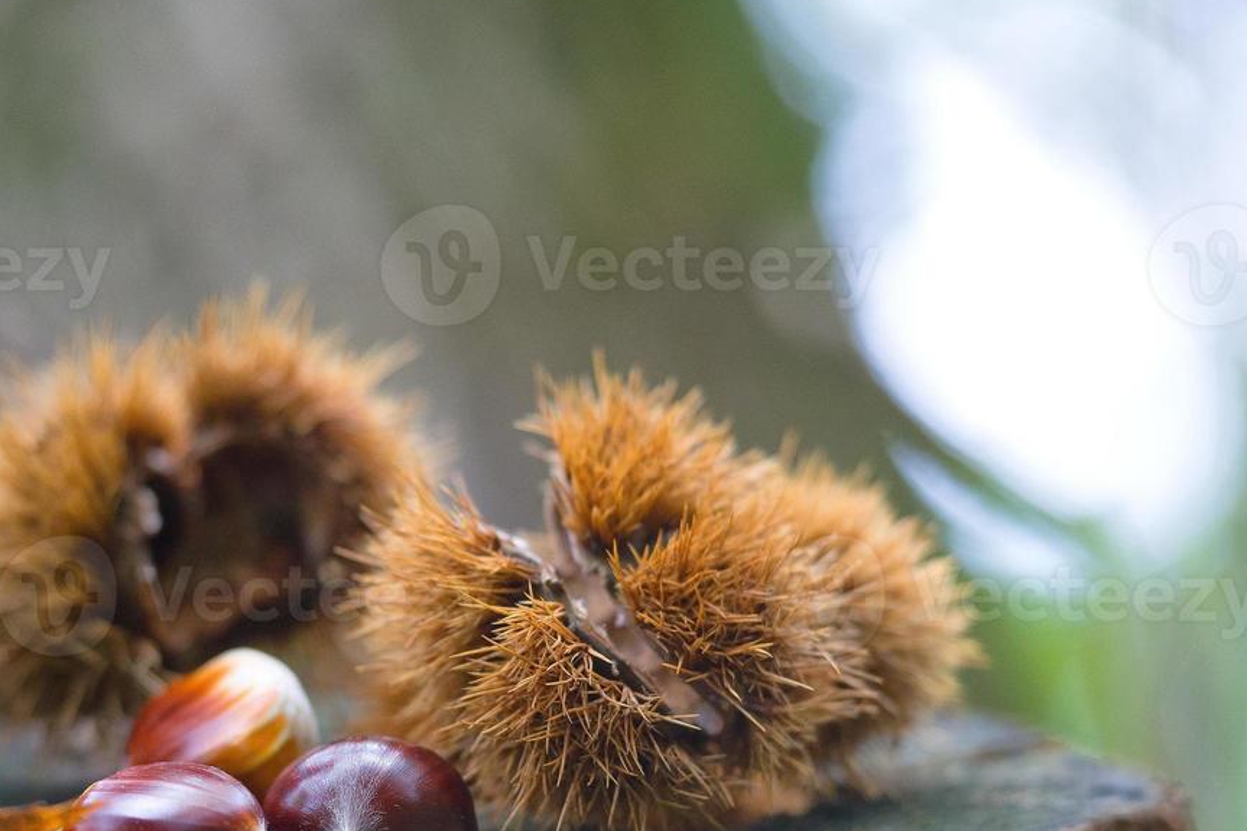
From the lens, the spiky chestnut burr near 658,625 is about 22 centimetres away.
